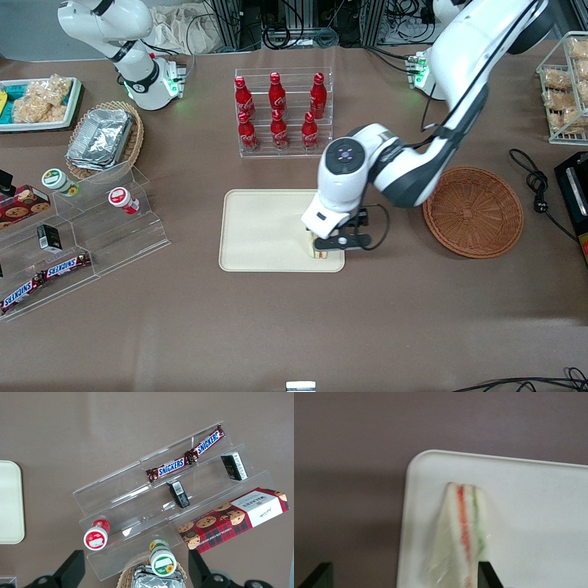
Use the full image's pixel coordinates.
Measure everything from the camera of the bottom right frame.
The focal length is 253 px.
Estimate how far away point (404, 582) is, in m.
0.343
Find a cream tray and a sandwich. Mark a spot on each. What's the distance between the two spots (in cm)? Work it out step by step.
Cream tray: at (556, 519), depth ~ 34.7 cm
Sandwich: at (461, 546), depth ~ 32.8 cm
Gap across the image ~ 13.6 cm
Depth gap = 34.7 - 32.8 = 1.9 cm
Straight-line distance = sqrt(gap across the image**2 + depth gap**2) = sqrt(13.6**2 + 1.9**2) = 13.7 cm
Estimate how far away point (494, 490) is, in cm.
34.4
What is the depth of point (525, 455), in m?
0.349
